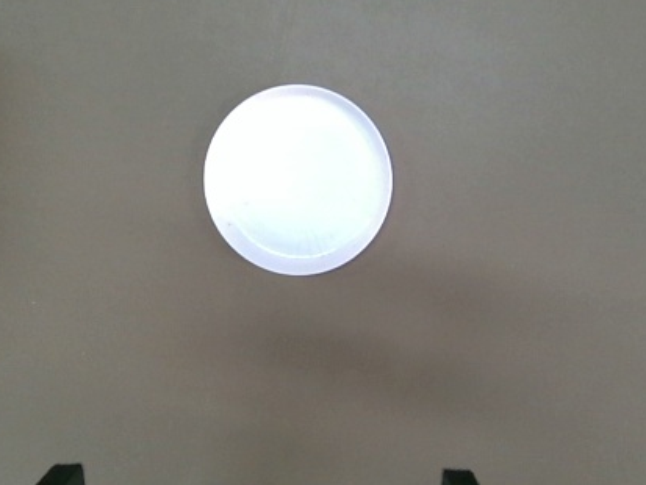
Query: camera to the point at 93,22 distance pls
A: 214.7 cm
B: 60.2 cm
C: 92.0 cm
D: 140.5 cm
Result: B
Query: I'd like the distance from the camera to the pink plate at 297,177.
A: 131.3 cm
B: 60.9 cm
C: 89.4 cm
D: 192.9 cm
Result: B
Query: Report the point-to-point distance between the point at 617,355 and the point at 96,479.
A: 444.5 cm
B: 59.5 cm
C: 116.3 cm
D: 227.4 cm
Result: B
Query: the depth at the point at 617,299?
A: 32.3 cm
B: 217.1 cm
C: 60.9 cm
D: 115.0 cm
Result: C
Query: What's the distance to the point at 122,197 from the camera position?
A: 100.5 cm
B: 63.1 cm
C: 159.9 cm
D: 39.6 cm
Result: B
